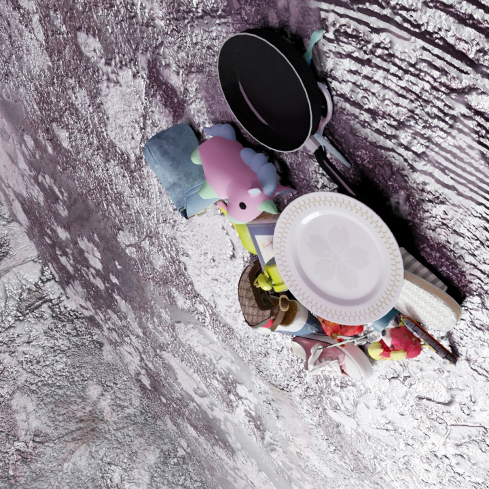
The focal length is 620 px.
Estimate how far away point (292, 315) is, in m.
1.37
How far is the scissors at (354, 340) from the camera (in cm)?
120.8
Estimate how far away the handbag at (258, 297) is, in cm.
135.2
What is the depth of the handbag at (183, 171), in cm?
131.9
